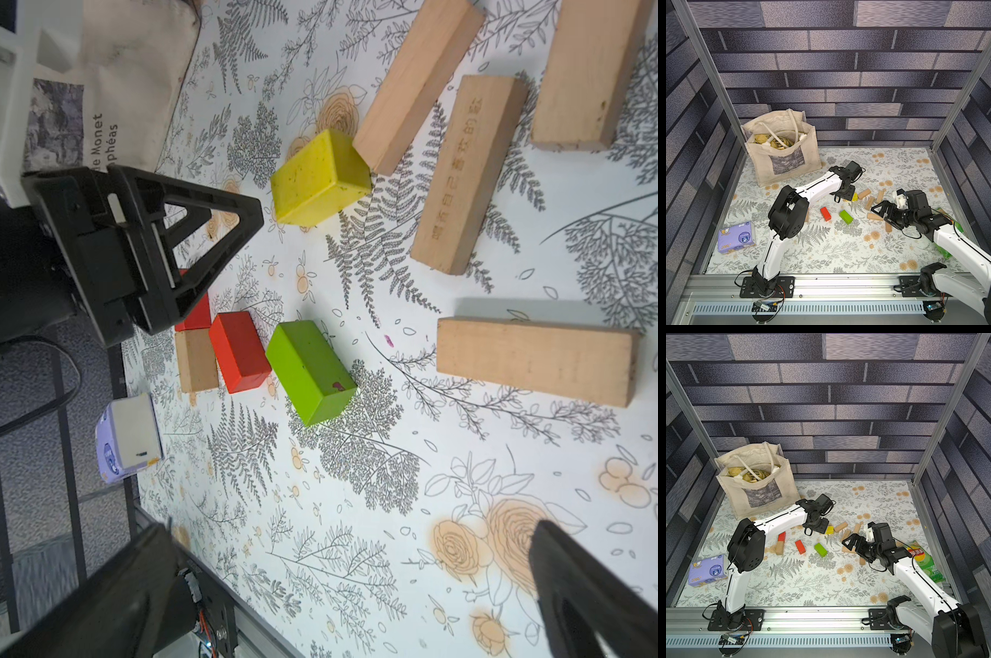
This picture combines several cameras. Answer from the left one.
Input: For a straight-on approach to the long tan block at (539, 362), what lateral and vertical repositioning does the gripper need first? A rough figure will do.
Output: right by 8cm, then up by 1cm
Input: How far does the long tan block at (539, 362) lie from the point of view of this shot? A rough figure will do.
Output: 15cm
